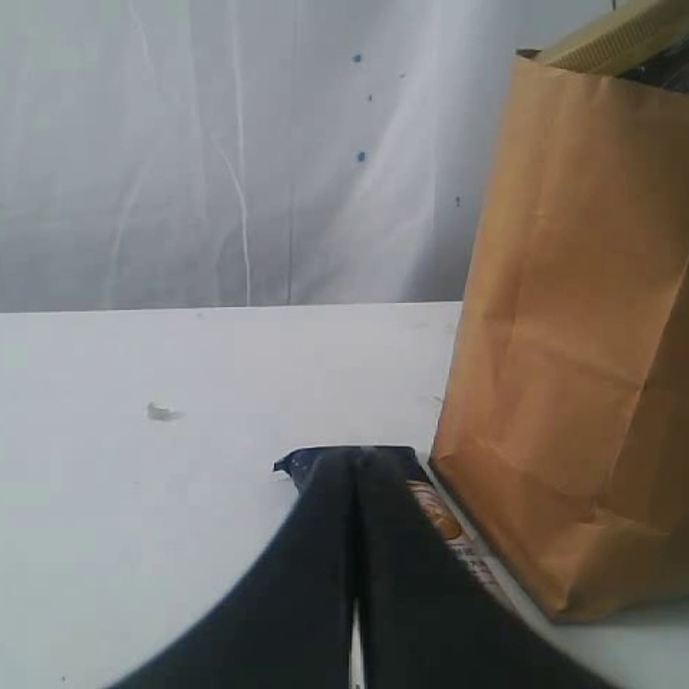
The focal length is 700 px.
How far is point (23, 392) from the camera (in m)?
0.564
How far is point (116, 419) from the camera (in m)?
0.532
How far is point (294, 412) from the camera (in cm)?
55.7
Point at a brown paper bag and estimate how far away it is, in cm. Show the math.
Location: (622, 444)
Opposite edges: (620, 81), (620, 606)
Span in pixels = 606 − 81 = 525 px
Real span ≈ 25.5 cm
Distance from the camera = focal length × real span / span in pixels = 700 × 25.5 / 525 = 34.0 cm
